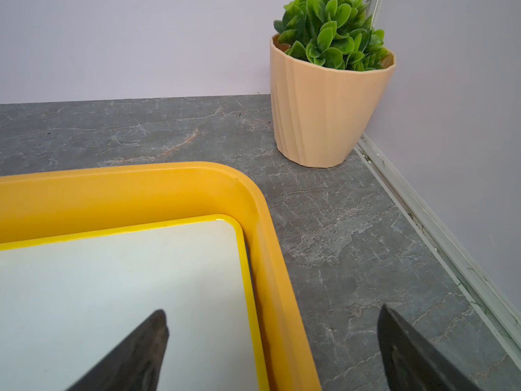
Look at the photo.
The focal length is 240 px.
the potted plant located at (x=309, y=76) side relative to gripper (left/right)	right
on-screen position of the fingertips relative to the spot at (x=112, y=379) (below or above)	above
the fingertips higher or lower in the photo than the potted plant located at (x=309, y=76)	lower
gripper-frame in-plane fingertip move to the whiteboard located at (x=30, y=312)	left 0.14 m, down 0.04 m
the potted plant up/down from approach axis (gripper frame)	up 0.08 m
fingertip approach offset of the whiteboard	0.03 m
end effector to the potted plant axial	0.19 m
